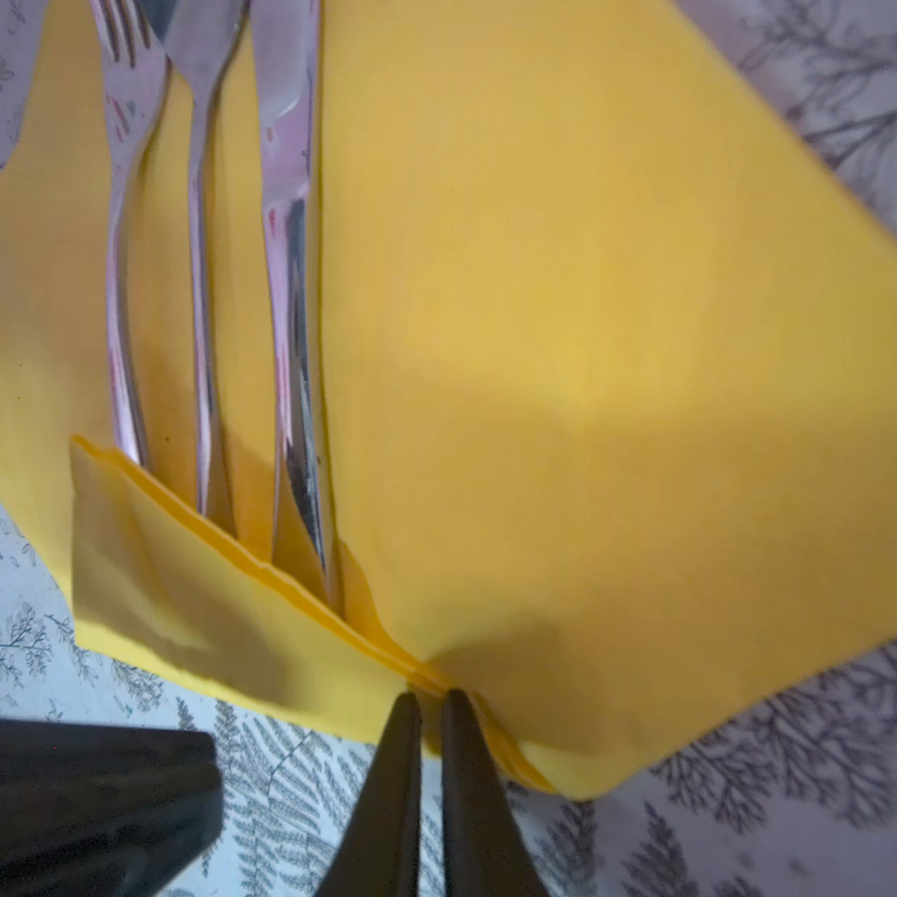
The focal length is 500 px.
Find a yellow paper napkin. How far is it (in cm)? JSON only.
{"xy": [696, 450], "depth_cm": 7.1}
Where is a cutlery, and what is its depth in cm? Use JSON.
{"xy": [212, 35], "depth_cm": 10.0}
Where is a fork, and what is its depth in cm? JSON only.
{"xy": [133, 57], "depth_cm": 11.4}
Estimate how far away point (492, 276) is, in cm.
8.2
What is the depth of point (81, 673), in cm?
16.1
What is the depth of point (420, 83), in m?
0.084
